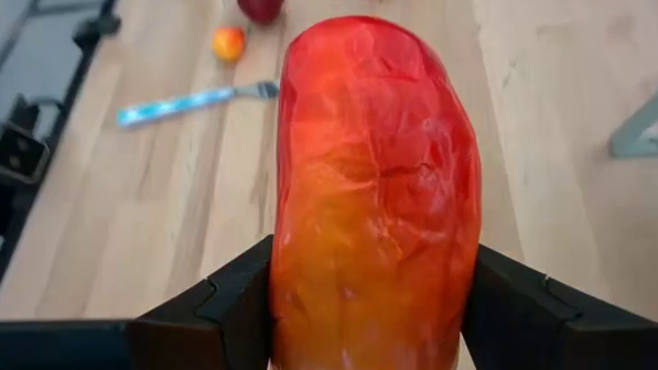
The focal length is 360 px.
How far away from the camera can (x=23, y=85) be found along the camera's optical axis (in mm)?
413

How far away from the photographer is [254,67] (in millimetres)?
364

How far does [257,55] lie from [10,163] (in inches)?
9.75

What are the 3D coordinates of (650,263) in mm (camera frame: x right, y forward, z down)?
(206, 228, 51)

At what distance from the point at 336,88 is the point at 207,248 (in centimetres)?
23.6

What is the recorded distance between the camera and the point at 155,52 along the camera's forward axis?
1.318ft

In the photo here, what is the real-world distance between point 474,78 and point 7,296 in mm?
443

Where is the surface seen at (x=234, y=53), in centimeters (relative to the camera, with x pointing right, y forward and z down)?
(-9.7, 36.3, -13.5)

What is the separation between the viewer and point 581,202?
253 millimetres

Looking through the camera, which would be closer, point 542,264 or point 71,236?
point 542,264

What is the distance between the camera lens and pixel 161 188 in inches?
12.53

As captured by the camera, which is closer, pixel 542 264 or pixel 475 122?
pixel 542 264

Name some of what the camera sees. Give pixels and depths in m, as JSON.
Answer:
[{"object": "fruit", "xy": [374, 208], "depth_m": 0.079}, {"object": "knife", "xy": [193, 100], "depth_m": 0.351}]

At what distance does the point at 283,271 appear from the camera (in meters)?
0.082

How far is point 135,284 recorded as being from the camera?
282mm

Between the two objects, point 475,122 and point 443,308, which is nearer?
point 443,308

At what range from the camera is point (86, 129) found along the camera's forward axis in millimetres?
366

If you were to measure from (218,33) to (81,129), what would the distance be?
17.6cm
